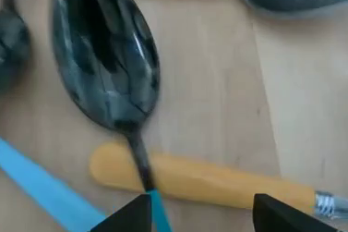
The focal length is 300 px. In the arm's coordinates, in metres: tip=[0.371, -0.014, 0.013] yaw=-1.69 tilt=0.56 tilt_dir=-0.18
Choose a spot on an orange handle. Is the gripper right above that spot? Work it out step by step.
Orange handle: at (210, 182)
Where the gripper would land: (196, 205)
Gap right in the image ≈ 0.005 m
Gap up in the image ≈ 0.010 m
Image right, in the arm's axes = (cos(yaw), sin(yaw)) = (cos(-1.69), sin(-1.69)) = (-0.119, -0.993)
Image up, in the arm's axes = (-sin(yaw), cos(yaw)) = (0.993, -0.119)
Move = gap right × image right + gap up × image up = 0.005 × (-0.119, -0.993) + 0.010 × (0.993, -0.119) = (0.009, -0.006) m
Target = tip + move = (0.371, -0.014) + (0.009, -0.006) = (0.380, -0.020) m
Length of the move = √(0.009² + (-0.006)²) = 0.011 m
Lined up (within 0.02 m)? 0.011 < 0.02, so yes
